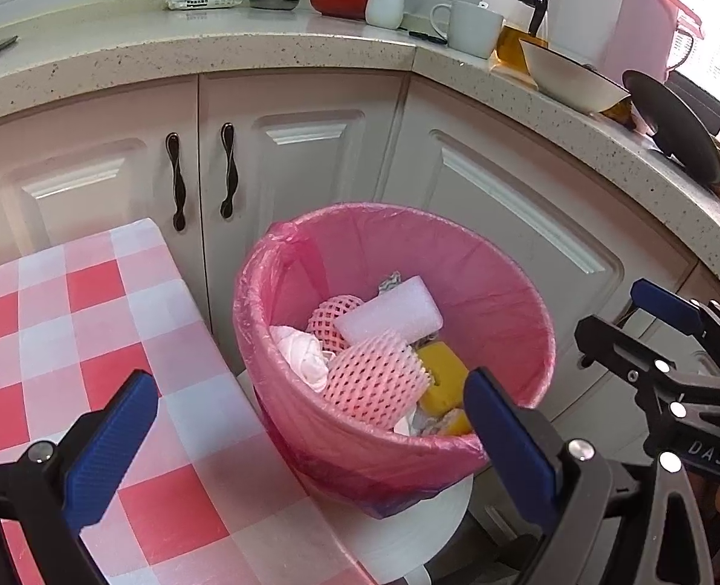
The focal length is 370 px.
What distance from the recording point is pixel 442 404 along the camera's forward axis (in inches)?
12.87

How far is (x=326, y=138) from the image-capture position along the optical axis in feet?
1.53

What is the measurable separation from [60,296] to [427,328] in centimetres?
34.1

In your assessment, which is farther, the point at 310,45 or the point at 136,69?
the point at 310,45

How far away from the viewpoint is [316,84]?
396 millimetres

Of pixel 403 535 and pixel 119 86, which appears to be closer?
pixel 119 86

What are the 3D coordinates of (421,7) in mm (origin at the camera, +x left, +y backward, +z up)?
(-154, -613, 594)

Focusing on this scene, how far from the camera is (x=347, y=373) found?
28.2 centimetres

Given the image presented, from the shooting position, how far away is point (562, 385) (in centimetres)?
43.6

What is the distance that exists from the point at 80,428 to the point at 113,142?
0.34 meters

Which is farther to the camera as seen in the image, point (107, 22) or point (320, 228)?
point (107, 22)

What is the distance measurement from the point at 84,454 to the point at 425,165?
526 millimetres

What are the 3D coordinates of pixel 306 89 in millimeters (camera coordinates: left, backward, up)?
(58, -394, 241)

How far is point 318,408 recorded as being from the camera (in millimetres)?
187

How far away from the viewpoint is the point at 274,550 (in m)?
0.18

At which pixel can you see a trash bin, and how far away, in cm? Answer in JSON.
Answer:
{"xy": [512, 295], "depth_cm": 31.4}

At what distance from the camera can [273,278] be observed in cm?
28.0

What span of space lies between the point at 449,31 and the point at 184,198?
49.1cm

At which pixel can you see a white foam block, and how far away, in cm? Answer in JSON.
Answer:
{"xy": [389, 310], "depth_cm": 32.5}
